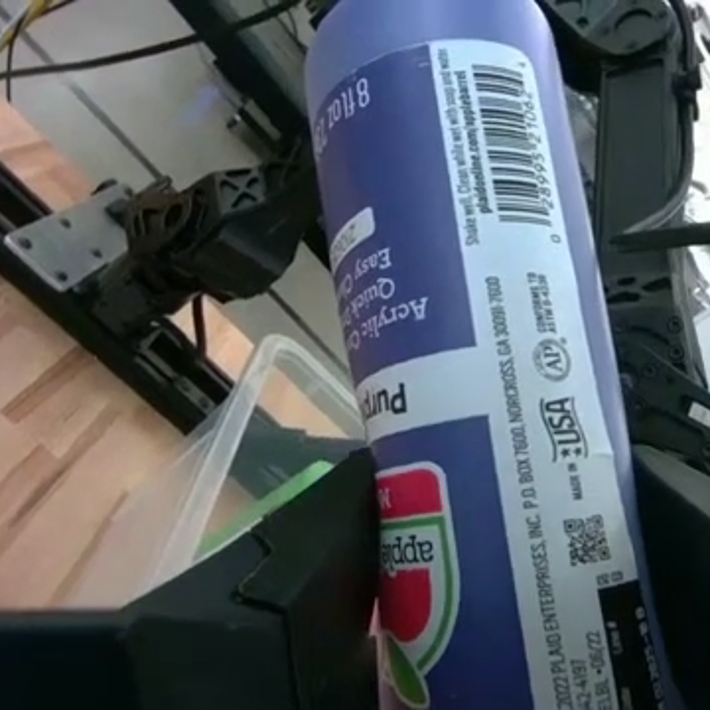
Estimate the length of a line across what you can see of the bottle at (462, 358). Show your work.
Physical size ≈ 3.9 cm
Opposite edges: (351, 373), (611, 340)
Size in the image = √((611 − 351)² + (373 − 340)²) = 262 px
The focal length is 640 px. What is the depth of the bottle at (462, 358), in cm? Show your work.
Depth = focal length × physical size ÷ size in the image = 640 × 3.9 ÷ 262 = 9.5 cm
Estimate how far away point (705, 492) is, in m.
0.086
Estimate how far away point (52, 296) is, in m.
0.449
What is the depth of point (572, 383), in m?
0.088
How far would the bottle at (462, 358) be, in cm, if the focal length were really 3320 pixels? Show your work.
Depth = focal length × physical size ÷ size in the image = 3320 × 3.9 ÷ 262 = 49.4 cm
